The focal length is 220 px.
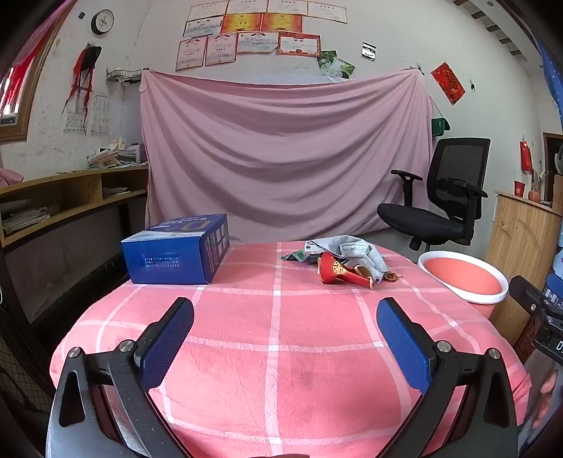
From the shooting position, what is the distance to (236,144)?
1.097m

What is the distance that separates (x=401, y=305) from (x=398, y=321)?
7.87 inches

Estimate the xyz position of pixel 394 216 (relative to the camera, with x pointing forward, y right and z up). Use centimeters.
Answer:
(94.5, 54.2, 10.6)

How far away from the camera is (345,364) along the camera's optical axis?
16.4 cm

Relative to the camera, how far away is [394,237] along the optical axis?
1382 mm

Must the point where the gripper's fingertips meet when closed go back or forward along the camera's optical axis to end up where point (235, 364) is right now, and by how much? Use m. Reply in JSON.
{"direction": "forward", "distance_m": 0.034}

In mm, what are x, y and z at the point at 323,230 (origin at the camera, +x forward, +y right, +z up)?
(1264, 244, 46)

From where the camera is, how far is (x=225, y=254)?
42.7cm

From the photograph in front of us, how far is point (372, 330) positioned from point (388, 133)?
133.2 centimetres

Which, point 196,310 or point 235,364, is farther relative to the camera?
point 196,310

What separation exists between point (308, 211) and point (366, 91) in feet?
2.866

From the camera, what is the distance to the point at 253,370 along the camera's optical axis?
160 mm

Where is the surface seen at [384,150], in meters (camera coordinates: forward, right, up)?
(1.158, 0.637, 0.545)

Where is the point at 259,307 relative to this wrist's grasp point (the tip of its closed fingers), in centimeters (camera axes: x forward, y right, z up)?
(12.5, -2.8, -5.0)

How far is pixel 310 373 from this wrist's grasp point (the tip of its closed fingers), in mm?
88

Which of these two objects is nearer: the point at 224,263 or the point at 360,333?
the point at 360,333

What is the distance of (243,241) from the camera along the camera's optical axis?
1250 mm

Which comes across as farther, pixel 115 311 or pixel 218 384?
pixel 115 311

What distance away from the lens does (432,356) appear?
53 millimetres

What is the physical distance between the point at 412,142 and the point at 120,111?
198.9 centimetres

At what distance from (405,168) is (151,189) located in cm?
155.1

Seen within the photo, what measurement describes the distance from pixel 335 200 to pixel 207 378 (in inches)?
47.18

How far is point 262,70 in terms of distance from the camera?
40.35 inches

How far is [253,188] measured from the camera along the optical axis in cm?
117.8

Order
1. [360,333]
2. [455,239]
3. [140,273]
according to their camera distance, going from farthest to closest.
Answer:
1. [455,239]
2. [140,273]
3. [360,333]

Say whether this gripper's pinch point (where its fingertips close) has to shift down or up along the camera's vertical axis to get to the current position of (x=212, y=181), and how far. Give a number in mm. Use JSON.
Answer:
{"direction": "up", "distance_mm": 348}

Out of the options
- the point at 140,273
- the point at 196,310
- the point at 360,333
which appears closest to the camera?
the point at 360,333
